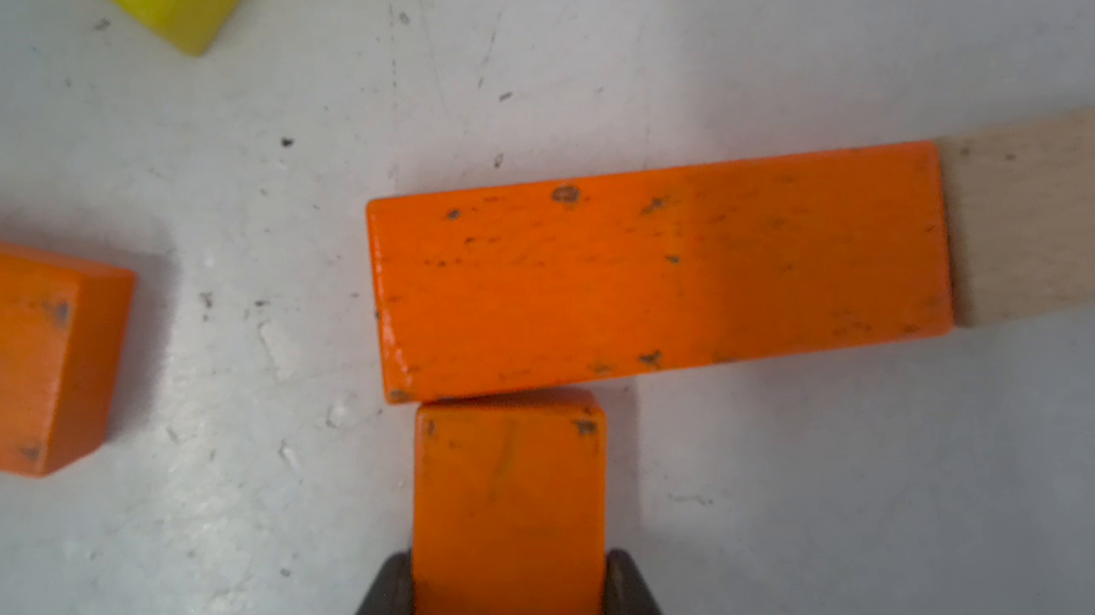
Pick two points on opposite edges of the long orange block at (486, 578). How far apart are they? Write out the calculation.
True span ≈ 2.8 cm
Edges: (413, 578), (603, 580)
Span in the image = √((603 − 413)² + (580 − 578)²) = 190 px
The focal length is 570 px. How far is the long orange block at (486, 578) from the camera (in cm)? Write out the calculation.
Distance from the camera = focal length × true span ÷ span in the image = 570 × 2.8 ÷ 190 = 8.4 cm
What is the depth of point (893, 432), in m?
0.101
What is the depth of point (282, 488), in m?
0.095
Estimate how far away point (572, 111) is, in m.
0.097
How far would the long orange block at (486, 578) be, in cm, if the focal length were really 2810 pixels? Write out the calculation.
Distance from the camera = focal length × true span ÷ span in the image = 2810 × 2.8 ÷ 190 = 41.4 cm
